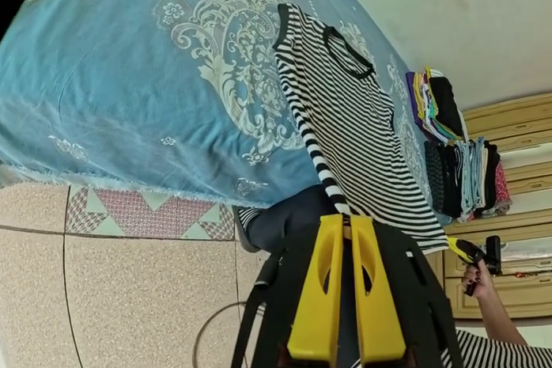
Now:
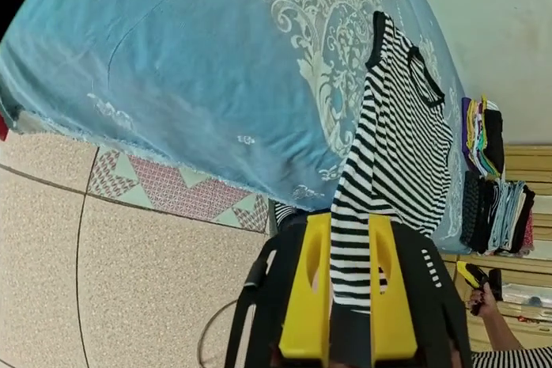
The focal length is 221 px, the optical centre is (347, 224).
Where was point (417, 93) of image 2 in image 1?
[341, 68]
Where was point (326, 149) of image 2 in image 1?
[238, 133]
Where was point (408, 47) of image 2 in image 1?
[321, 28]
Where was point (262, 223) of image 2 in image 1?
[230, 231]
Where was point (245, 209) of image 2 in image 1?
[211, 221]
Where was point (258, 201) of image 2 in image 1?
[222, 211]
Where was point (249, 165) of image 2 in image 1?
[186, 168]
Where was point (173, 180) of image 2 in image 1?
[139, 206]
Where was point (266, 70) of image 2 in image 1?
[170, 81]
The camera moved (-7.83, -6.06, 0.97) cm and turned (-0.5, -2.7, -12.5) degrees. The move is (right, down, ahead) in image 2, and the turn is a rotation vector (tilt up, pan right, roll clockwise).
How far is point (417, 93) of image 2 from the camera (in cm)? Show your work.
In image 1: (341, 68)
Lens distortion: too large to triangulate
Depth ≈ 46.4 cm
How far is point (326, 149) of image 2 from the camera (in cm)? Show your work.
In image 1: (238, 133)
Lens distortion: too large to triangulate
Depth ≈ 25.5 cm
